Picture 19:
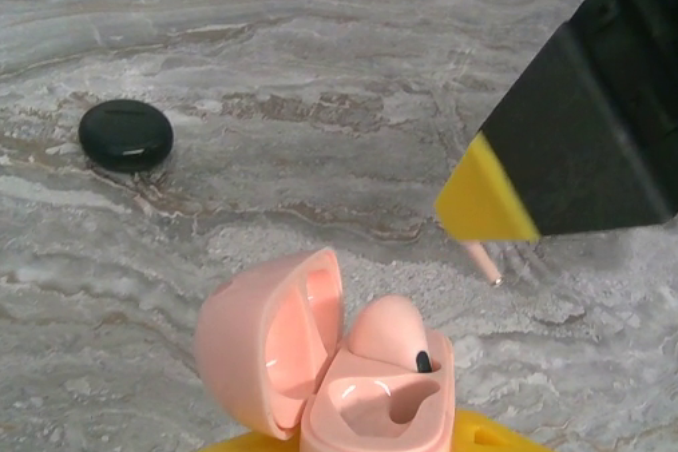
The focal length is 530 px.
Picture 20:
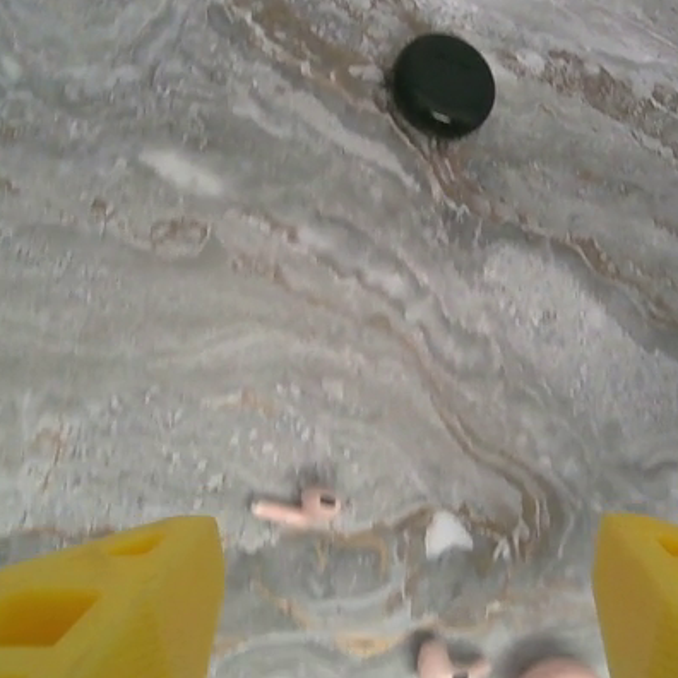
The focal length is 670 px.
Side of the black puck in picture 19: left.
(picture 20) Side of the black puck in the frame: right.
